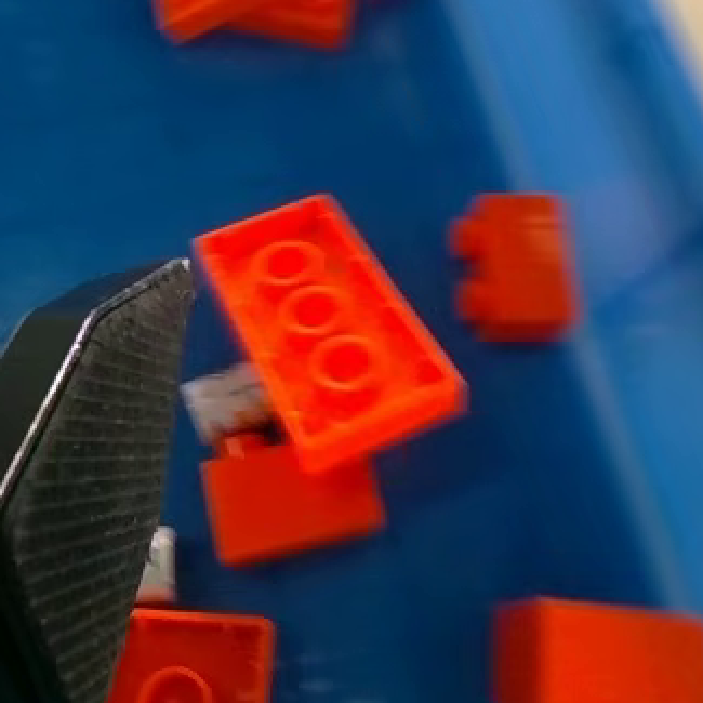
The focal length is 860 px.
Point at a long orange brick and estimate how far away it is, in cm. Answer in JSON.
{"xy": [327, 334], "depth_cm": 15.5}
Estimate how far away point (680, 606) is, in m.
0.153
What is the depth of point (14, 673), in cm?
6.3
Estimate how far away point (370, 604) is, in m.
0.155
